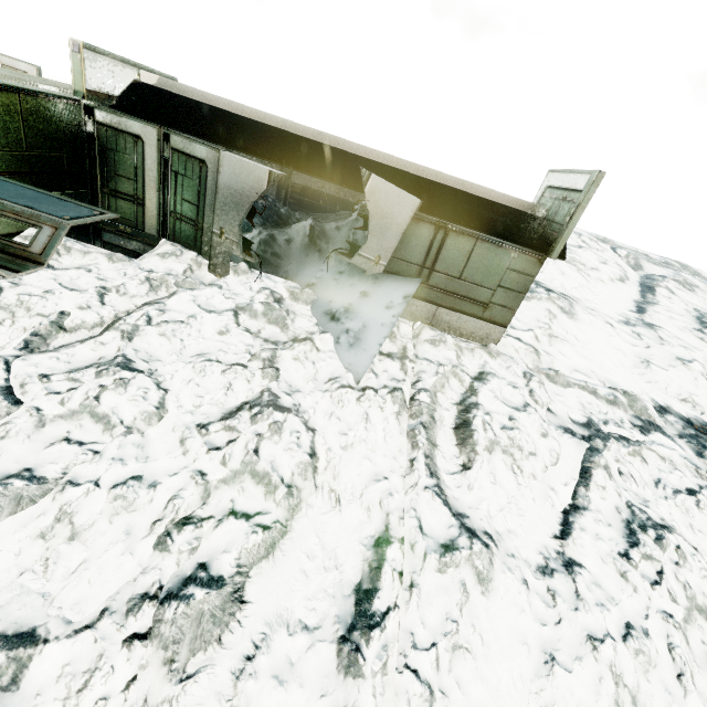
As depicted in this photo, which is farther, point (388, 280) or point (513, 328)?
point (513, 328)

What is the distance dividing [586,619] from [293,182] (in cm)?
1251

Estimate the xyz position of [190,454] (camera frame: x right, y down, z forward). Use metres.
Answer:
(-2.18, 1.35, 4.72)

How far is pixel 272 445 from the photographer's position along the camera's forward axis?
5062 mm

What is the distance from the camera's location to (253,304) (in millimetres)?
7504

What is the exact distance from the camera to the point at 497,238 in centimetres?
814

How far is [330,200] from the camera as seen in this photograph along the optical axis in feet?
38.2

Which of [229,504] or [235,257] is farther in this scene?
[235,257]

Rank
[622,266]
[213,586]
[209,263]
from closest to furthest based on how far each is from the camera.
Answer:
[213,586] → [209,263] → [622,266]

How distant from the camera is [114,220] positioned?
890 centimetres

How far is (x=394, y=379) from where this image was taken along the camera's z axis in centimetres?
700

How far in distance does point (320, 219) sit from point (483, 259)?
17.2 ft

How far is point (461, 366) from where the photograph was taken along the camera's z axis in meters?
8.02

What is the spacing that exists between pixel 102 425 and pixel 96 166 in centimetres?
700

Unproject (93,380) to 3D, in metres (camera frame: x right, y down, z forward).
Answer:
(-3.69, 0.38, 5.02)

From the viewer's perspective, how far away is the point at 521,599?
14.9 feet

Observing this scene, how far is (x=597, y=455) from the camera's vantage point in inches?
259

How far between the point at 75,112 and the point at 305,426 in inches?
337

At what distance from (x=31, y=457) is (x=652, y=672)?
785 cm

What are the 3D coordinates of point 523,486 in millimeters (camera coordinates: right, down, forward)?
(2874, 2256, 5992)

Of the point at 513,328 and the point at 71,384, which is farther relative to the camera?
the point at 513,328

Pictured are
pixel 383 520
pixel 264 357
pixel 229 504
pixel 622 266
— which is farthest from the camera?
pixel 622 266

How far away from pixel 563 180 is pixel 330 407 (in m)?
7.62
